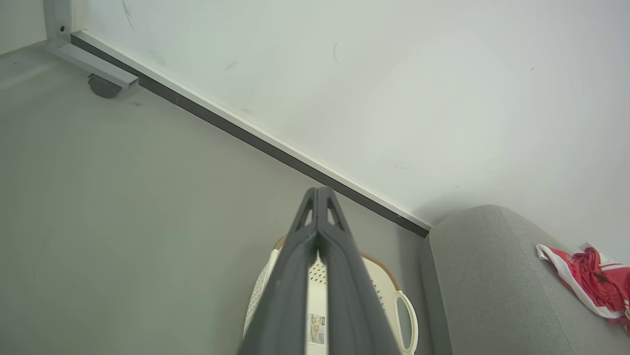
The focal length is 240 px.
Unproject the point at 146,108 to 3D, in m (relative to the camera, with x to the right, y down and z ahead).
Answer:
(-0.447, -0.211, 0.620)

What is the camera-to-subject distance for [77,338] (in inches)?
12.97

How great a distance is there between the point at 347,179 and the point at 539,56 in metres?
0.569

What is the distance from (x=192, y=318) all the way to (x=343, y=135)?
1.868 ft

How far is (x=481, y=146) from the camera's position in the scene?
685mm

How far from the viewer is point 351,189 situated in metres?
0.833

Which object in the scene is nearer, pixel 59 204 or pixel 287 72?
pixel 59 204

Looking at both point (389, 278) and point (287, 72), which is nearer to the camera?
point (389, 278)

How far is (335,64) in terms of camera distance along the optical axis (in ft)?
1.907

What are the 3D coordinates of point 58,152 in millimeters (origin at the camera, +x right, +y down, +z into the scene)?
(-514, -71, 450)

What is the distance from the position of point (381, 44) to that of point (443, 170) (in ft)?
1.402

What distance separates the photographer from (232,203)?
1.964 feet

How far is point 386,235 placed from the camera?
2.792 feet

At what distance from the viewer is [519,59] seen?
53.2 cm

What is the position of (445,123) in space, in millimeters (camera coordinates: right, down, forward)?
(358, -178, 651)

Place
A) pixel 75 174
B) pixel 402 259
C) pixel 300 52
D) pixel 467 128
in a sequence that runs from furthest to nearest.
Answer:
pixel 402 259 > pixel 467 128 > pixel 300 52 > pixel 75 174

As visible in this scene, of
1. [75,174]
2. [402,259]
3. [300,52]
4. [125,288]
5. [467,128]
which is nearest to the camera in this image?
[125,288]

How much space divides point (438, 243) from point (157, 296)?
2.414 feet

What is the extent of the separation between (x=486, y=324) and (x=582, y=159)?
593 mm

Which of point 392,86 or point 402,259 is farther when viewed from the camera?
point 402,259

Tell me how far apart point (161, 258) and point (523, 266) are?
0.783 meters

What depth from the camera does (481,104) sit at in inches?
24.00

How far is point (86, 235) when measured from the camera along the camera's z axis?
1.328ft
